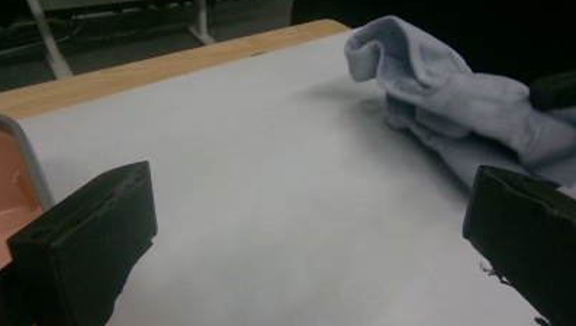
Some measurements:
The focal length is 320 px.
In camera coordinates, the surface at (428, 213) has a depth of 12.0 in.
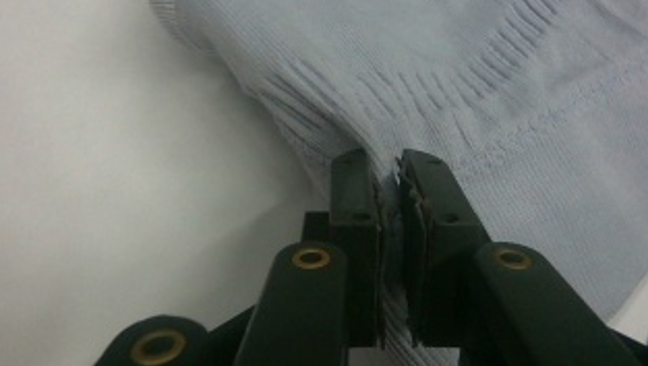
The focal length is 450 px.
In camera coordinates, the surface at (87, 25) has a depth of 6.6 in.
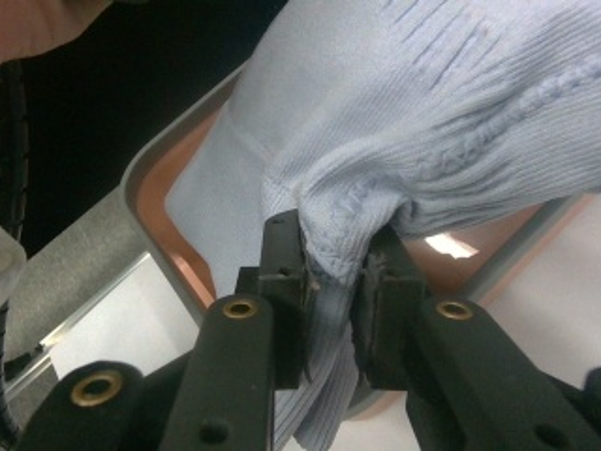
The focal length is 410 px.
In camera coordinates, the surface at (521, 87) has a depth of 3.4 in.
